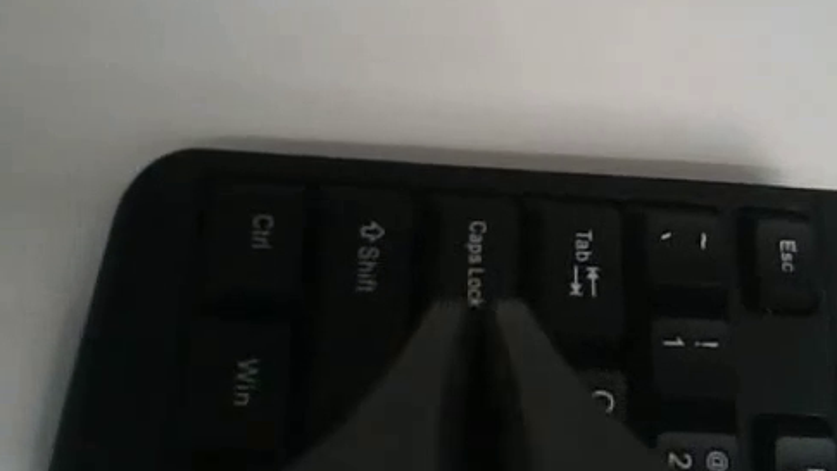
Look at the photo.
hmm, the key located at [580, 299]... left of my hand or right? Right, judging by the image.
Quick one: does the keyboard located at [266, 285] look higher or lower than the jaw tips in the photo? The keyboard located at [266, 285] is higher in the photo.
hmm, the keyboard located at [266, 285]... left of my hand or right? Left, judging by the image.
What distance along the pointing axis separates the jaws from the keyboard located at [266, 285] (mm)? Still 26 mm.
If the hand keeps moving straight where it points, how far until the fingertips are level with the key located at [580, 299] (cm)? 2.9 cm more.
